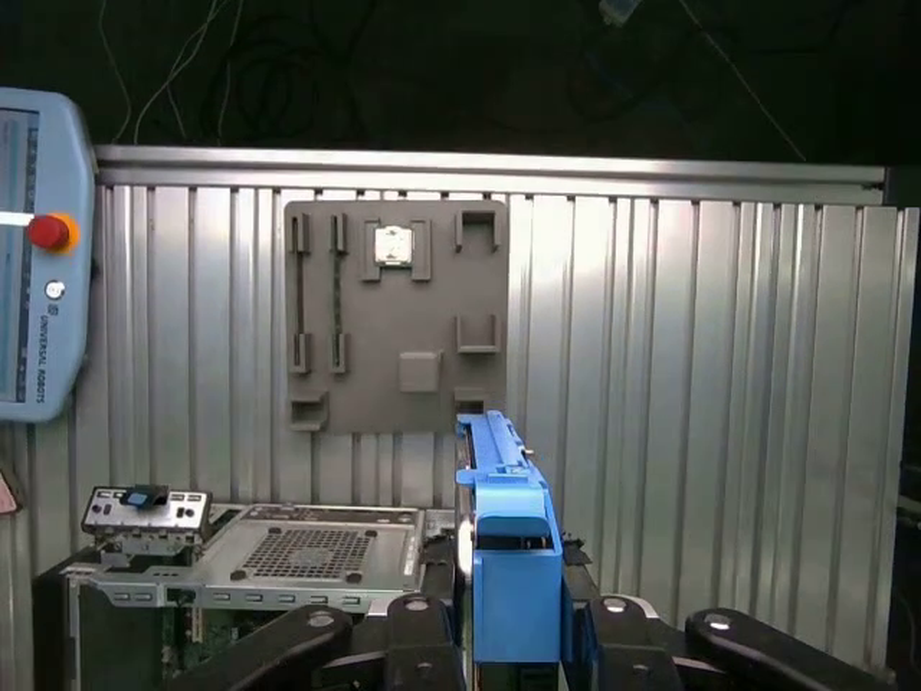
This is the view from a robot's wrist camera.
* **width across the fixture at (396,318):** 20.4 cm.
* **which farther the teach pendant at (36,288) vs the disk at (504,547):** The teach pendant.
